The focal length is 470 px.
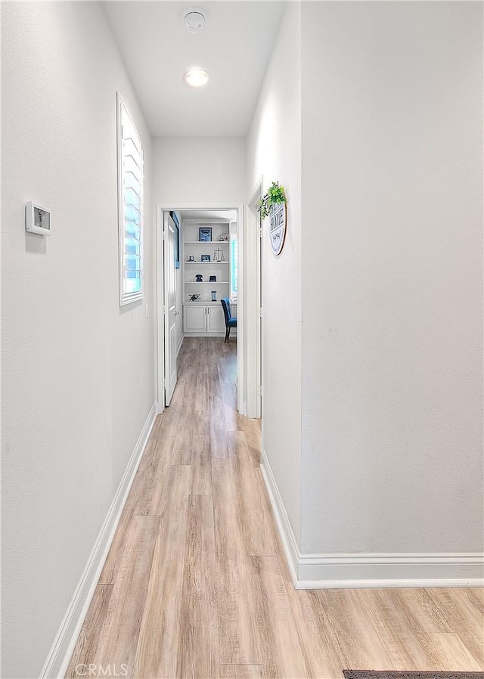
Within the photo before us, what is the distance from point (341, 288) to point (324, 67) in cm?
89

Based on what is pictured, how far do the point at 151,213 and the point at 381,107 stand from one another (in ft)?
9.17

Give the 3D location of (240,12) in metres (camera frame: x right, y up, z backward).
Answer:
(-0.01, 1.64, -2.35)

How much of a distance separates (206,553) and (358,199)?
176 centimetres

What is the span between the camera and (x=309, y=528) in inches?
78.8

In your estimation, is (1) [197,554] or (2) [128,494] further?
(2) [128,494]

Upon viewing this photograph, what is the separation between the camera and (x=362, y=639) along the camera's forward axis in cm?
169

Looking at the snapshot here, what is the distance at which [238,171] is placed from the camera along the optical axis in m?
4.45

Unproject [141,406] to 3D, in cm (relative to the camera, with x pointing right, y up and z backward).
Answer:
(-77, -51, -360)

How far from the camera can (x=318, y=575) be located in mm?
1997

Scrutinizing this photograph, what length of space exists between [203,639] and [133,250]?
2373 millimetres

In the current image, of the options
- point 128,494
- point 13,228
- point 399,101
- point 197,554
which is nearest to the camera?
point 13,228

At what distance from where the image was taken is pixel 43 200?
1452 mm

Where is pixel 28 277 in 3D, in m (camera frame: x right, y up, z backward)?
(-0.60, 0.17, -1.32)

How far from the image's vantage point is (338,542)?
201 centimetres

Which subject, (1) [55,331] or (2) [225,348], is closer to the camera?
(1) [55,331]

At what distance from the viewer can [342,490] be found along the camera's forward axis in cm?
201

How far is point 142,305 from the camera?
3.72 meters

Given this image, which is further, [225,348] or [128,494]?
[225,348]

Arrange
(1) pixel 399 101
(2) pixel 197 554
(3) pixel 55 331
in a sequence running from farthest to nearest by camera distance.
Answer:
(2) pixel 197 554, (1) pixel 399 101, (3) pixel 55 331

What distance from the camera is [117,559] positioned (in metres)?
2.19

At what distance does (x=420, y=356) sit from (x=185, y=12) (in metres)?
2.02

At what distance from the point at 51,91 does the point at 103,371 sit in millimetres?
1224
